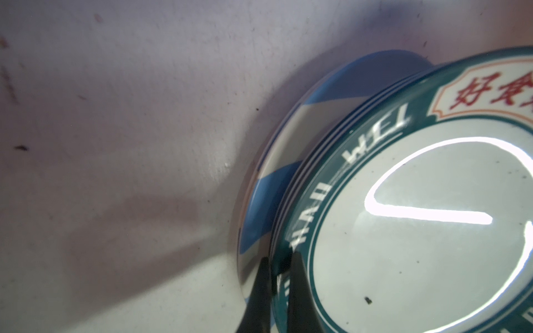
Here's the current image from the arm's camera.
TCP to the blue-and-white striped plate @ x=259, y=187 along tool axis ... 1.1 cm
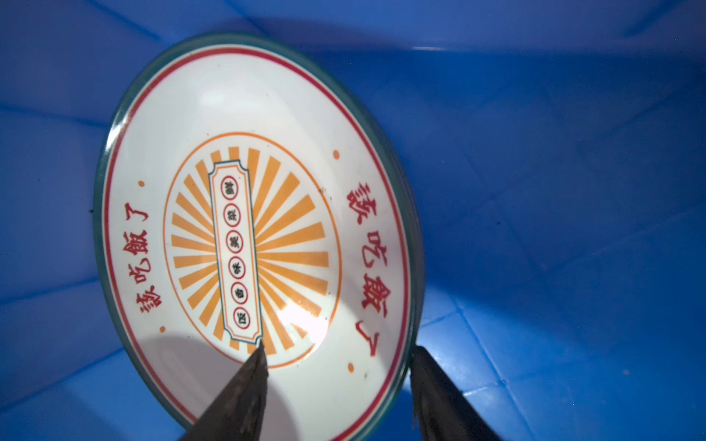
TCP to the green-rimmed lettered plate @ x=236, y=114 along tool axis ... 7.1 cm
